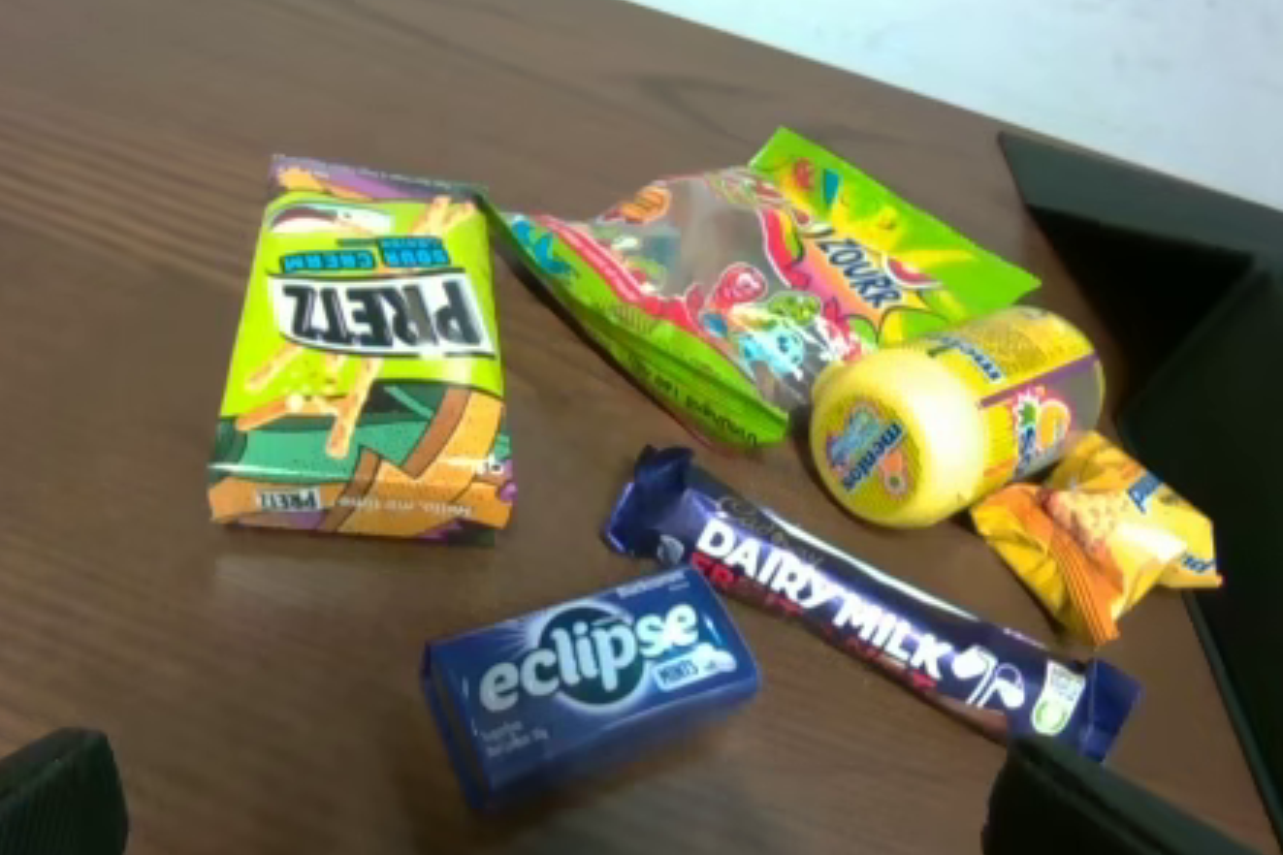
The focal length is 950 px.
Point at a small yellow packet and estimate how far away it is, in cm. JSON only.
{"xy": [1101, 536], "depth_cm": 27.5}
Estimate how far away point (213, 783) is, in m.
0.212
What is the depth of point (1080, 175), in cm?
52.7
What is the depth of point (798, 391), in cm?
31.4
